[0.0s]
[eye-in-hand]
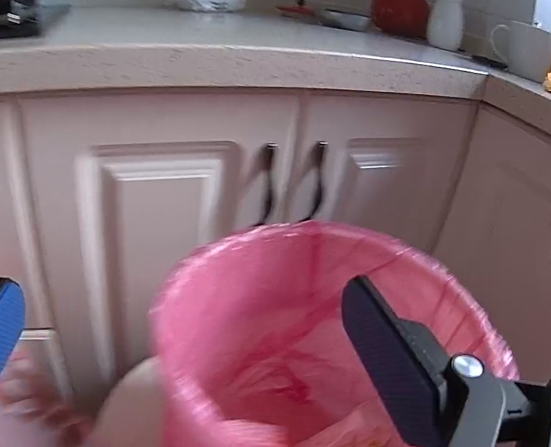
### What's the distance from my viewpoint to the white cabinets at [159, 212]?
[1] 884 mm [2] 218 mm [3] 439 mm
[3]

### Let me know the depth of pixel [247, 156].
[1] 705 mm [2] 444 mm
[2]

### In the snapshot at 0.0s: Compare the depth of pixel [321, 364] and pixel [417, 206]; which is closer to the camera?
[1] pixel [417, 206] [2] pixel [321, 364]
[2]

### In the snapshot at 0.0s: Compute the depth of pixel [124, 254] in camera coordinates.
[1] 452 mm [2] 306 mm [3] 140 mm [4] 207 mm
[1]

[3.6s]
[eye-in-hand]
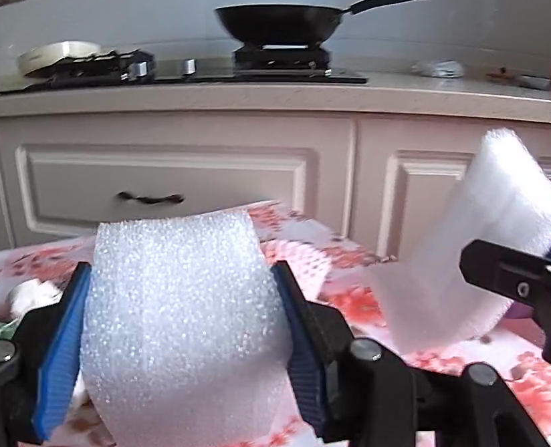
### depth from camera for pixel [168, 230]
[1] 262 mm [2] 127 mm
[2]

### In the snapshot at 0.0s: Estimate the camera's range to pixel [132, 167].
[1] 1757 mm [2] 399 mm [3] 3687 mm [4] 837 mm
[2]

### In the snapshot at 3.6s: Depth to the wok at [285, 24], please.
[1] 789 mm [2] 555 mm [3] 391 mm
[1]

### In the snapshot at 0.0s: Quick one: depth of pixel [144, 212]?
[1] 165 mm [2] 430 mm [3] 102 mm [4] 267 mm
[2]

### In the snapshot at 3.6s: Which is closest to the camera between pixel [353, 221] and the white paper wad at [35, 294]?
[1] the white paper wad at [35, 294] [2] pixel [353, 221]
[1]

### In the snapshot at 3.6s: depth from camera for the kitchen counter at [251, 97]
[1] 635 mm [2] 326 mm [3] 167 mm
[1]

